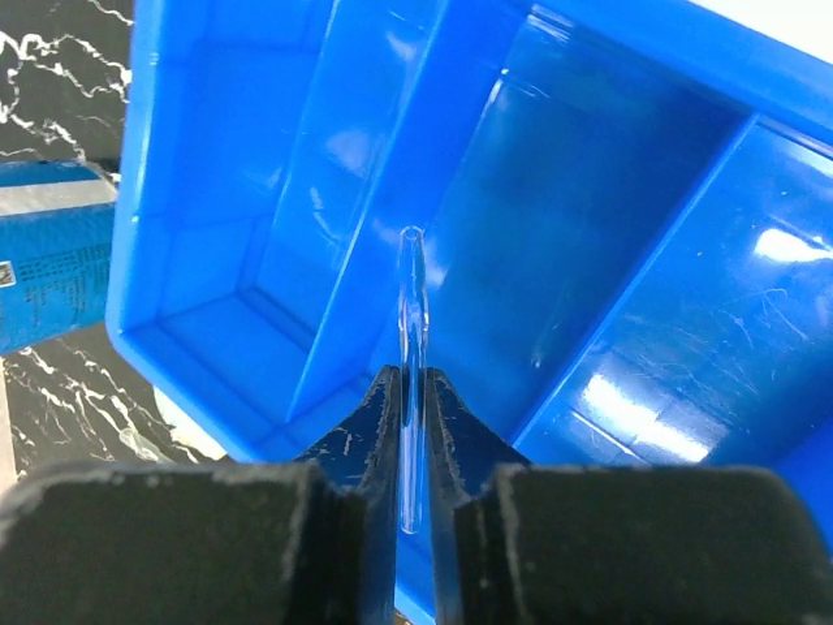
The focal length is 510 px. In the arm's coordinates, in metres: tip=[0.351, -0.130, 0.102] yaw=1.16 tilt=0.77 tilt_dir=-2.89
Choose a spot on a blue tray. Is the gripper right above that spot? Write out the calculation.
Blue tray: pixel (612, 166)
Spot straight below the gripper: (517, 314)
Error right in the picture ≈ 0.034 m
Error up in the picture ≈ 0.060 m
Picture right, in the arm's axes = (cos(yaw), sin(yaw)) = (cos(1.16), sin(1.16)) = (0.399, 0.917)
Picture up, in the arm's axes = (-sin(yaw), cos(yaw)) = (-0.917, 0.399)
Move = error right × picture right + error up × picture up = 0.034 × (0.399, 0.917) + 0.060 × (-0.917, 0.399) = (-0.041, 0.055) m
Goal = tip + move = (0.351, -0.130) + (-0.041, 0.055) = (0.310, -0.075) m
Length of the move = √((-0.041)² + 0.055²) = 0.069 m
Lined up (within 0.02 m)? 0.069 ≥ 0.02, so no
